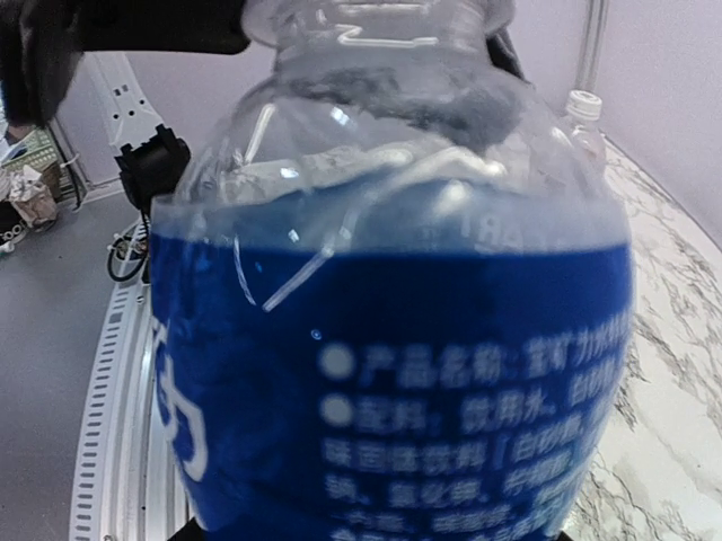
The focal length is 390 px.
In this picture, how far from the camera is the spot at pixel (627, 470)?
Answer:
around 23.7 cm
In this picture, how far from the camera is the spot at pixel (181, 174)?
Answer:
around 41.6 cm
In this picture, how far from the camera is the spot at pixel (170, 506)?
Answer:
around 25.6 cm
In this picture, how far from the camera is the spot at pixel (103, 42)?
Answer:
around 8.1 cm
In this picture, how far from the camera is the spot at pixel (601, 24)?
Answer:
around 54.3 cm
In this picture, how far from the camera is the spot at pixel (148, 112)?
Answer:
around 37.1 cm
